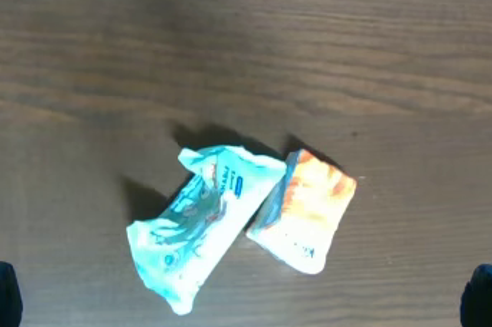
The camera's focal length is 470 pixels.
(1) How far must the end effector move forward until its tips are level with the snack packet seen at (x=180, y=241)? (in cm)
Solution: 16.3 cm
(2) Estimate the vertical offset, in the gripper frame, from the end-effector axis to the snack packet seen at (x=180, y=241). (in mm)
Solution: down 125 mm
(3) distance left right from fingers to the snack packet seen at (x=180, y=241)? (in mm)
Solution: left 38 mm
